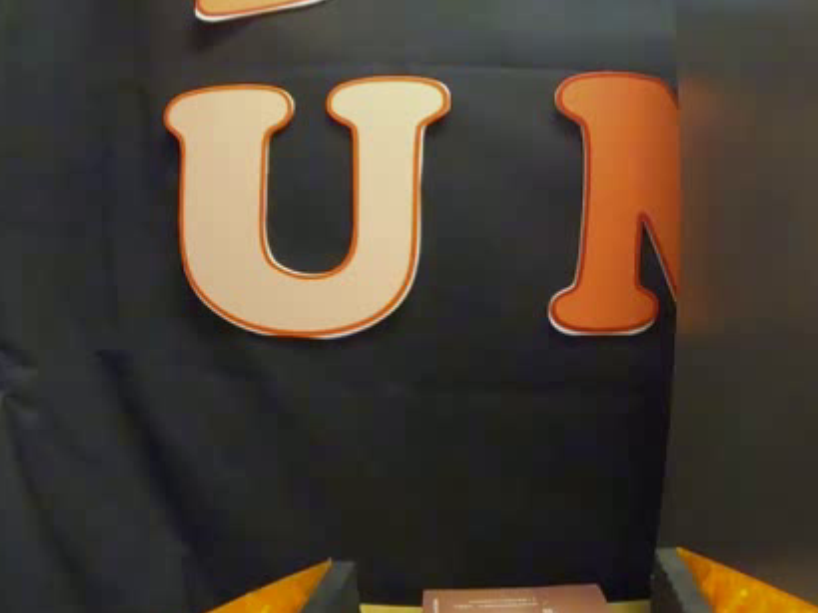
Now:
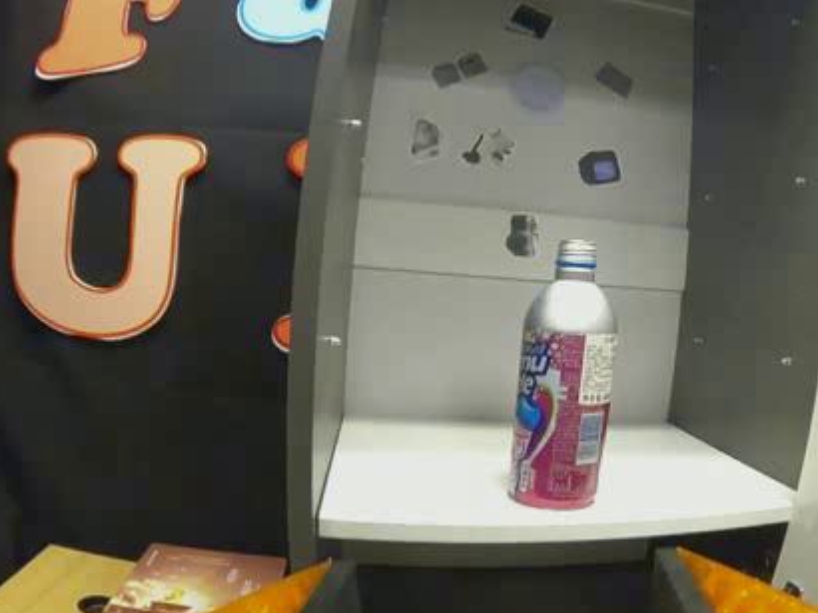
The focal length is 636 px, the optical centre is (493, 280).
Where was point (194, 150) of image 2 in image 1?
[434, 93]
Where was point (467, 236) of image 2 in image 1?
out of view
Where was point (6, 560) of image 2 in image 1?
[177, 610]
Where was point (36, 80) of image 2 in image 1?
[197, 25]
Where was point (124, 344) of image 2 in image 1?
[349, 341]
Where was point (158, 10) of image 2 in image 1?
out of view
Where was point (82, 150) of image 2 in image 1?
[274, 103]
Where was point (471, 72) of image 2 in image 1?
out of view
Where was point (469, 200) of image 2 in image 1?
hidden
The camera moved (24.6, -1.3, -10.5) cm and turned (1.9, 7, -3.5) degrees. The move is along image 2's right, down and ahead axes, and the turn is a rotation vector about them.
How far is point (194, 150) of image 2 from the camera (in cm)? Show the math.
Same point in image 1: (434, 93)
Lens distortion: too large to triangulate
Depth ≈ 72.5 cm
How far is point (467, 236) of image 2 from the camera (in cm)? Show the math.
Same point in image 1: out of view, so can't triangulate
Depth ≈ 62.5 cm
